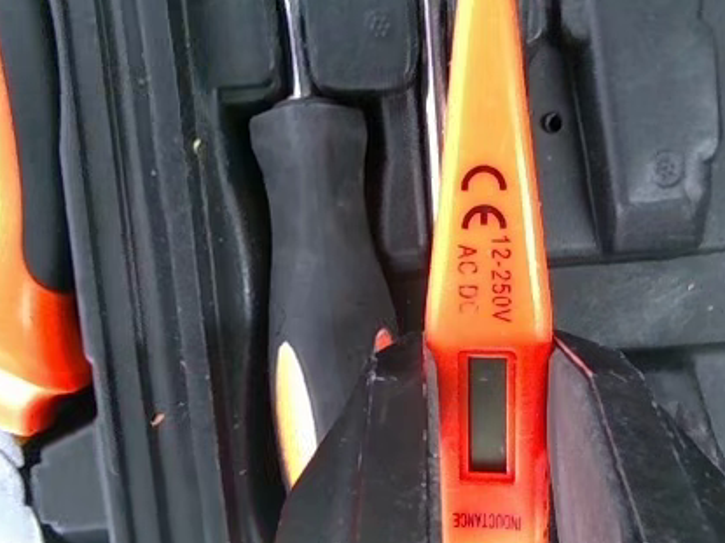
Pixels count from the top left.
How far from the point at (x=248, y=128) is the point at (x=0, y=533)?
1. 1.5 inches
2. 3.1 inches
2.
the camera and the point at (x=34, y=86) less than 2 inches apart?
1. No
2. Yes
1.
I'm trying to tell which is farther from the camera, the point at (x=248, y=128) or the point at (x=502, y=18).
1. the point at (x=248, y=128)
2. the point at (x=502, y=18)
1.
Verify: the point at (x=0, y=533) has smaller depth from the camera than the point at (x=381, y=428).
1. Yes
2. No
2.
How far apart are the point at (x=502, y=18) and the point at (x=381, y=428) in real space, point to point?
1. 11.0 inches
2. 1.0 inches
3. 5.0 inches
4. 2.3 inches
4.
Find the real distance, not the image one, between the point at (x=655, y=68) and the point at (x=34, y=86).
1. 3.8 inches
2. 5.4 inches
1.
